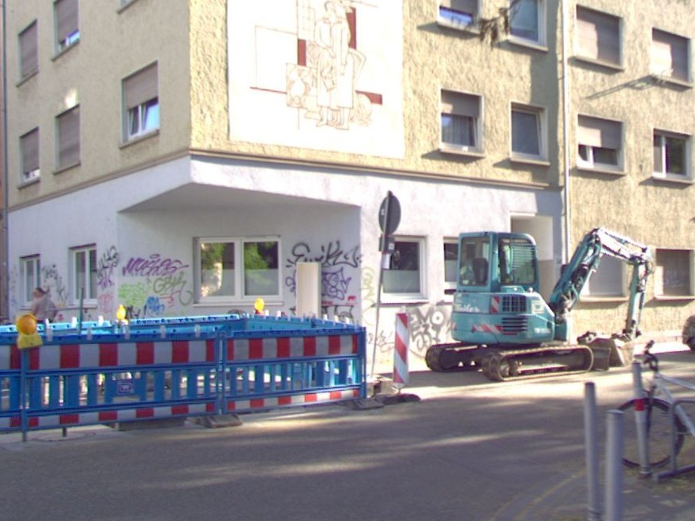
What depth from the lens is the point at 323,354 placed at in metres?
10.4

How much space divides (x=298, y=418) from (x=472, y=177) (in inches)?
346

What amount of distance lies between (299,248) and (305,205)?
3.89ft

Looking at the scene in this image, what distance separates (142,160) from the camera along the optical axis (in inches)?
622

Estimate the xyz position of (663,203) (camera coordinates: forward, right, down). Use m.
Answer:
(20.78, 8.61, -1.53)

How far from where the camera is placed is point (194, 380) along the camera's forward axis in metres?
9.39

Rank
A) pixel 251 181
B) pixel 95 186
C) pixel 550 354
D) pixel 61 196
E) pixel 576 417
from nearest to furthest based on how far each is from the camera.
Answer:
pixel 576 417 < pixel 550 354 < pixel 251 181 < pixel 95 186 < pixel 61 196

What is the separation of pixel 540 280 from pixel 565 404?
9.33 ft

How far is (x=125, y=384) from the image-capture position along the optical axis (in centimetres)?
906

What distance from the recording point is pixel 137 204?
626 inches

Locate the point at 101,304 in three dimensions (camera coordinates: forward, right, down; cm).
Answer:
(1746, -520, 93)

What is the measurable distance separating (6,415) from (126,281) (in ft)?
18.4

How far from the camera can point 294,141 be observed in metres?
15.1

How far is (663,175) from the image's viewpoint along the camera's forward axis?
2109 centimetres

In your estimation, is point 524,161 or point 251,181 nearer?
point 251,181

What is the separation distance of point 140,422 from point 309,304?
5.21 meters

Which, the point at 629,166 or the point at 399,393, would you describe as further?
the point at 629,166

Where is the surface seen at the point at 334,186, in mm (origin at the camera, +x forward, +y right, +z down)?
(15478, -226, -1394)

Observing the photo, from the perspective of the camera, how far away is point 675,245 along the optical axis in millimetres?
20978

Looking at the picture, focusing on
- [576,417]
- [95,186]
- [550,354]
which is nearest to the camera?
[576,417]

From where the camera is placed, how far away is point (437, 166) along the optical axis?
1684 centimetres

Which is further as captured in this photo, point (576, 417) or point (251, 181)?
point (251, 181)

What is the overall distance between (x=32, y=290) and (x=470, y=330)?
1371cm
